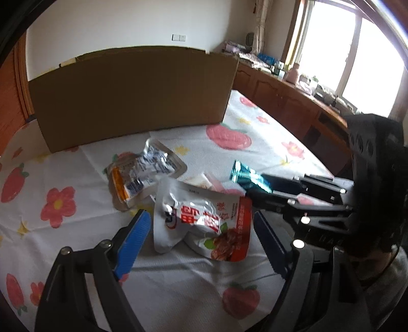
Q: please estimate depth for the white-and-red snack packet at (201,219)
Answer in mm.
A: About 123mm.
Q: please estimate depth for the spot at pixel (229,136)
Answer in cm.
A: About 25.3cm.
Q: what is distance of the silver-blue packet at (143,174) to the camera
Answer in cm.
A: About 14.7cm.
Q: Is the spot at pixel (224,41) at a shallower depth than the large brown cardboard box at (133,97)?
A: No.
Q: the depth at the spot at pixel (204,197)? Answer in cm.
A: About 13.9cm.
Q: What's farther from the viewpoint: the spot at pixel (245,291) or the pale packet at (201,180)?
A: The pale packet at (201,180).
